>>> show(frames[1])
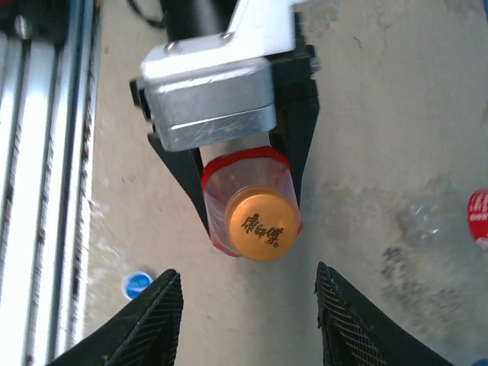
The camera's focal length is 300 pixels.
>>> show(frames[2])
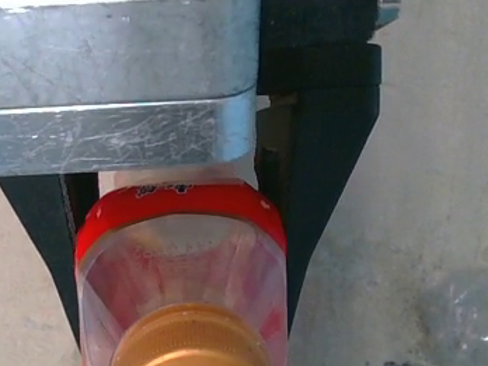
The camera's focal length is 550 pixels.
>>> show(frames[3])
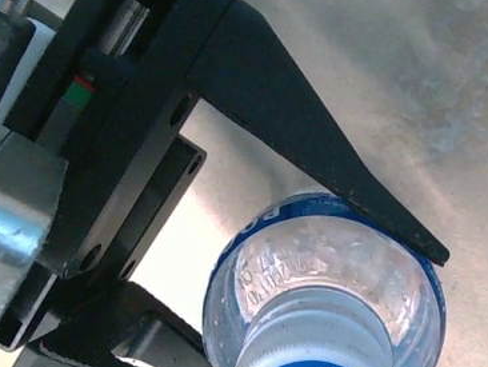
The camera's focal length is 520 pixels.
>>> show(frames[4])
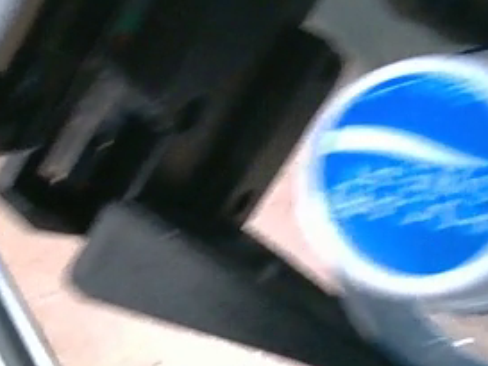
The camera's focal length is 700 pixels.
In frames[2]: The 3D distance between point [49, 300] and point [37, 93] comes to 27 cm.
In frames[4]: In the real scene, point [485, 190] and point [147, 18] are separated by 7 cm, point to point.
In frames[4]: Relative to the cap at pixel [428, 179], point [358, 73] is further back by 18 cm.
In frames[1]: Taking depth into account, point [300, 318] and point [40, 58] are 41 cm apart.
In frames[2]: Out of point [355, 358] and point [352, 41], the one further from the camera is point [355, 358].
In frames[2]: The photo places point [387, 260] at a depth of 42 cm.
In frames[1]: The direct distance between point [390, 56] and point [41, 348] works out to 60 cm.
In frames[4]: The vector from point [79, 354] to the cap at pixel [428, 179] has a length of 24 cm.
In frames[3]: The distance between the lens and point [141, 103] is 12 cm.
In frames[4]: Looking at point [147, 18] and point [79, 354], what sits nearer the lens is point [147, 18].
